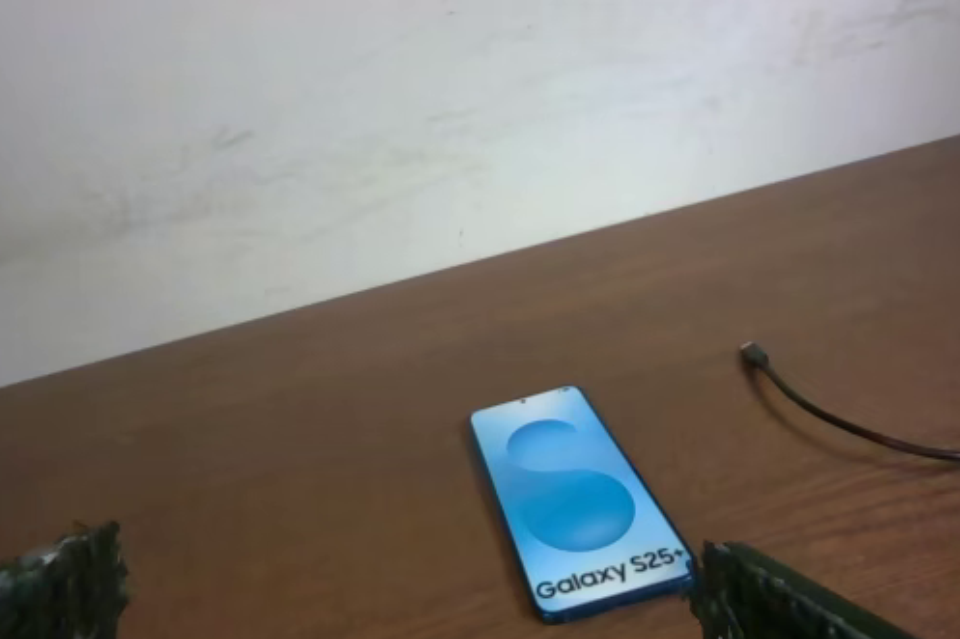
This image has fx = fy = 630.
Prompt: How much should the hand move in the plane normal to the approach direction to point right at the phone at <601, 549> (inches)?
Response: 3.4 in right, 5.6 in down

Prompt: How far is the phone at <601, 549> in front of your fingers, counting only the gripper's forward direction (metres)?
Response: 0.153 m

